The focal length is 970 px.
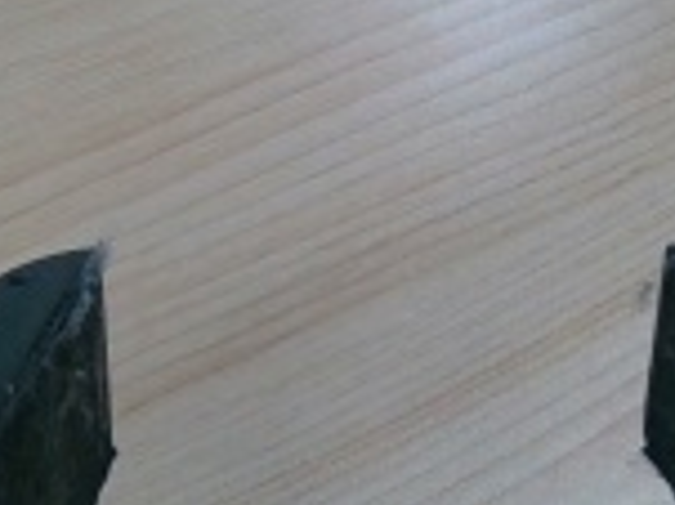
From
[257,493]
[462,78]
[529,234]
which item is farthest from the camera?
[462,78]

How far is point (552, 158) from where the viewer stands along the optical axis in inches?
8.71

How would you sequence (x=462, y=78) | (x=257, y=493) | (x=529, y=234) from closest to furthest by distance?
(x=257, y=493)
(x=529, y=234)
(x=462, y=78)

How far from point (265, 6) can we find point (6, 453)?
0.693 ft

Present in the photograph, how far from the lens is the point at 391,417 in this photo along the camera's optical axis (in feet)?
0.598

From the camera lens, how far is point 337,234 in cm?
21.2

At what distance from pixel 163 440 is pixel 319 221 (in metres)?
0.061

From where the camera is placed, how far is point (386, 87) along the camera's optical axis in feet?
0.790

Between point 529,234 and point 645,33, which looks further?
point 645,33

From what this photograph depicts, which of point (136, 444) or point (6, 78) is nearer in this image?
point (136, 444)

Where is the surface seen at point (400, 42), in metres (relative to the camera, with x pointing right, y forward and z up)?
(0.015, 0.251, 0.054)

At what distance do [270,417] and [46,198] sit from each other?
0.270ft

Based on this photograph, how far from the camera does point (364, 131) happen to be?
9.12 inches

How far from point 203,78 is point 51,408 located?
0.177 m

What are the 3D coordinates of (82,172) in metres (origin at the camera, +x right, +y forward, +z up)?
(-0.062, 0.230, 0.019)

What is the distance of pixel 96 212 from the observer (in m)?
0.222

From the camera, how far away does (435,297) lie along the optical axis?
0.655ft

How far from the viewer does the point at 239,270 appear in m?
0.207

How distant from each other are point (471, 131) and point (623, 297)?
5.6 centimetres

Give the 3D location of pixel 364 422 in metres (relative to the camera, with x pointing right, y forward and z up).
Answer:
(0.005, 0.182, -0.032)

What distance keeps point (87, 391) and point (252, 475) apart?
0.290ft

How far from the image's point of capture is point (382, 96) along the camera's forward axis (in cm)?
23.9
